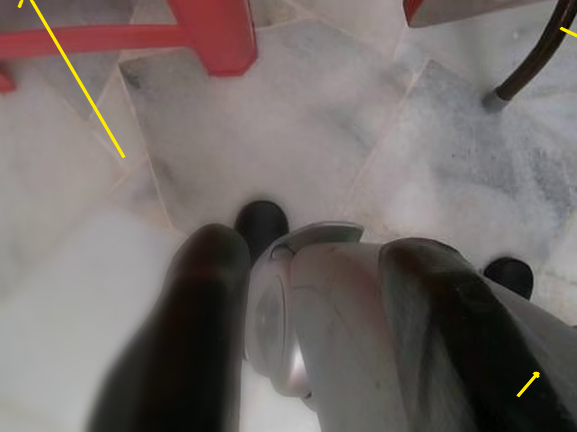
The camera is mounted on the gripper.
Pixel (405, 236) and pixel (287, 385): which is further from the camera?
pixel (405, 236)
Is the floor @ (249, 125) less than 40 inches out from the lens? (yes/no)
yes
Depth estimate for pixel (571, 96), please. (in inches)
25.8 inches
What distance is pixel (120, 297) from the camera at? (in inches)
24.4 inches
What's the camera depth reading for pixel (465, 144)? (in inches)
25.5 inches
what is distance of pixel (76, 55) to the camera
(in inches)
23.8 inches
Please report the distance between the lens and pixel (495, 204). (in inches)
25.7 inches
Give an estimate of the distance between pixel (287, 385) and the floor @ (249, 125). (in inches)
16.2 inches
